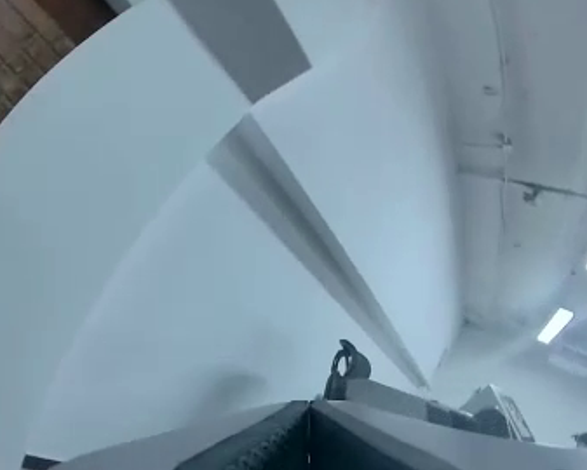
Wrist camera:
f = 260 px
Quick check: how far is pixel (471, 258) from pixel (232, 282)?
[A] 2861 centimeters
[B] 344 centimeters
[C] 697 centimeters
[D] 1412 centimeters
-> B
in the picture how much farther away pixel (302, 228) is than pixel (98, 82)
[A] 45 centimeters
[B] 121 centimeters
[C] 197 centimeters
[D] 74 centimeters
-> D
Tell me the distance from the camera to pixel (471, 258).
[A] 318 centimeters
[B] 2258 centimeters
[C] 1175 centimeters
[D] 611 centimeters
-> A
